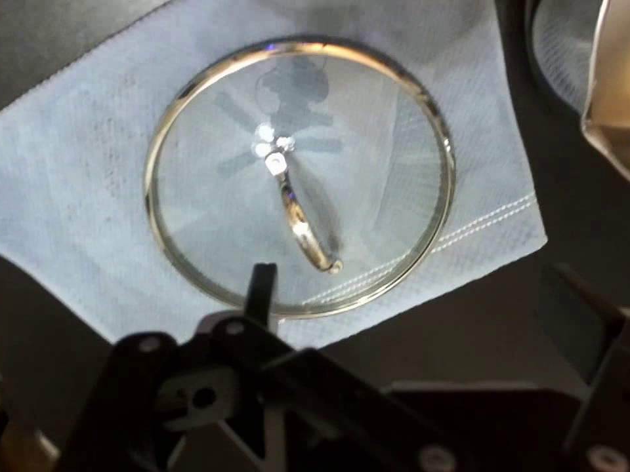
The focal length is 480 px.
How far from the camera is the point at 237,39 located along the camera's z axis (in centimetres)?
33.2

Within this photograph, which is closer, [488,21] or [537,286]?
[488,21]

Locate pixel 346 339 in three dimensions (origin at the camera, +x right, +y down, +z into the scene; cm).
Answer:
(3.3, 10.7, 49.3)

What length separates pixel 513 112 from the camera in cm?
38.1

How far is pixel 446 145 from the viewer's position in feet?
1.263

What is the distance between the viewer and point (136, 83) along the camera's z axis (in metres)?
0.341

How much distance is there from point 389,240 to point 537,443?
35.3 centimetres

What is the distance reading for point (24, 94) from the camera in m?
0.340

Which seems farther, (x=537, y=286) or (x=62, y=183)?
(x=537, y=286)

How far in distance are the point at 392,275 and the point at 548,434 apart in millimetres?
369

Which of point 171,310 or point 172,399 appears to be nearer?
point 172,399

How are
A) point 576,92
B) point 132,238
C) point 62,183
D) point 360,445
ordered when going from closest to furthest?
1. point 360,445
2. point 576,92
3. point 62,183
4. point 132,238

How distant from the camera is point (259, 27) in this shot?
32.9 centimetres

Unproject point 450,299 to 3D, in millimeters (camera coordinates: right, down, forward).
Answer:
(135, 63, 479)

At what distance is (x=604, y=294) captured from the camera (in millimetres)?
498

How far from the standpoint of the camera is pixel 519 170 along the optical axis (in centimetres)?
40.9

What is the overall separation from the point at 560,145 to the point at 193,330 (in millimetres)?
371

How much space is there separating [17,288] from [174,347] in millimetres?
396

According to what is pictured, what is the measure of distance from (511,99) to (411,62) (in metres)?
0.089

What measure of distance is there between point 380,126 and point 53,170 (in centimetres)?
25.3

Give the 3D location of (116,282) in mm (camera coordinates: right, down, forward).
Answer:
(-176, 41, 430)

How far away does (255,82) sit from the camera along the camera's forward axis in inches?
13.69

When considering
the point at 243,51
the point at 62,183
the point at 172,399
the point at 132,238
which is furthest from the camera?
the point at 132,238
